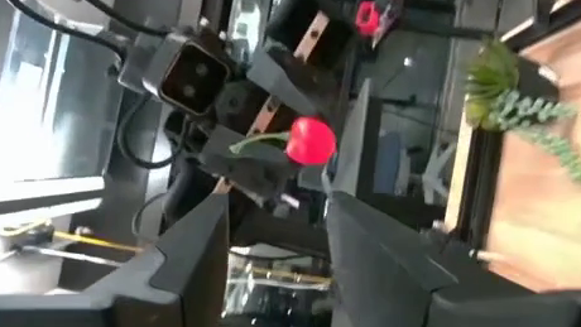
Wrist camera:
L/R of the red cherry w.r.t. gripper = right
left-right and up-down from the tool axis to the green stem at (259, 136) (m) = left: 0.001; down: 0.040
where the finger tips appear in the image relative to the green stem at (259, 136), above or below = below
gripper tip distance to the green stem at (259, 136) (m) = 0.166
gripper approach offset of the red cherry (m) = 0.099
